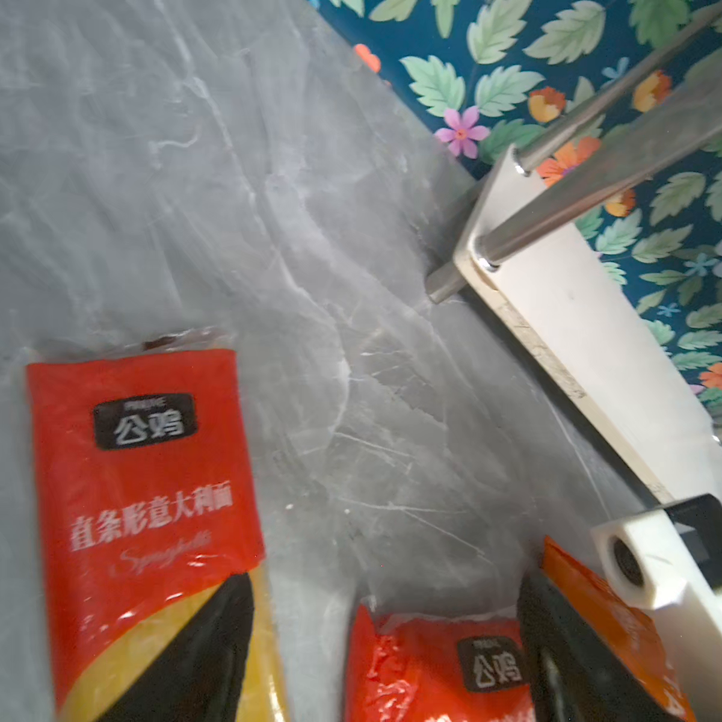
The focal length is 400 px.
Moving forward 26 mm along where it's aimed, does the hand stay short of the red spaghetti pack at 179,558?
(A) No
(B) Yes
(B)
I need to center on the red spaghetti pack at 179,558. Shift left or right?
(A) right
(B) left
(B)
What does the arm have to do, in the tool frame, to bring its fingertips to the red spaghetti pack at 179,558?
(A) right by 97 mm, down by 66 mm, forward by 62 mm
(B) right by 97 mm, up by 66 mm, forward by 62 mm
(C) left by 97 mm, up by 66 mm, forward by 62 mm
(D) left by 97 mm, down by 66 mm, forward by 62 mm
(D)
